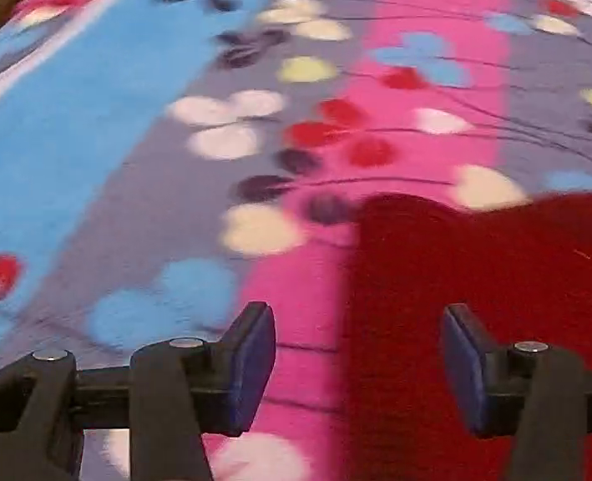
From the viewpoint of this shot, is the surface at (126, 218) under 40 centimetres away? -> yes
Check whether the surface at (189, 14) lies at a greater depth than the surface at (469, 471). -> yes
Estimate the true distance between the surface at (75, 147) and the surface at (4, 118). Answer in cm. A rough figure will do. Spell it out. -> six centimetres
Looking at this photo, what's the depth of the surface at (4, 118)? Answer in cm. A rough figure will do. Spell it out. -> thirty-six centimetres
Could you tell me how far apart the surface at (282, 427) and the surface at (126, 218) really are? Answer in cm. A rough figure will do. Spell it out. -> fourteen centimetres
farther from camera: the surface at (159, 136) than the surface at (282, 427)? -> yes
